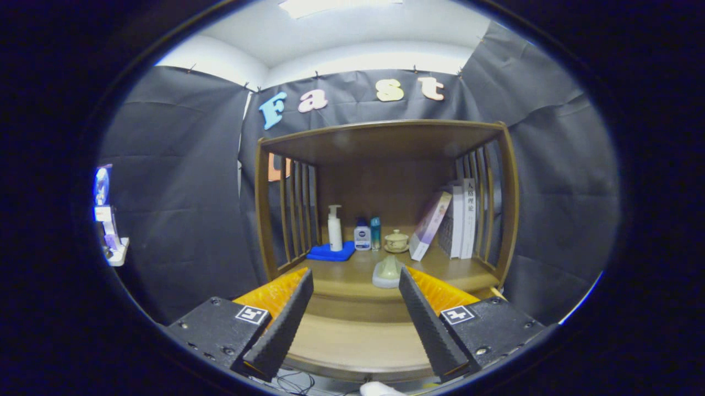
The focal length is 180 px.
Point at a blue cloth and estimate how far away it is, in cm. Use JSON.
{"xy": [319, 253], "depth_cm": 55.7}
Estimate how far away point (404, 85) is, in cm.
106.4
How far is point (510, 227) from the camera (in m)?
0.264
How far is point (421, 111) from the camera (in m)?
1.038
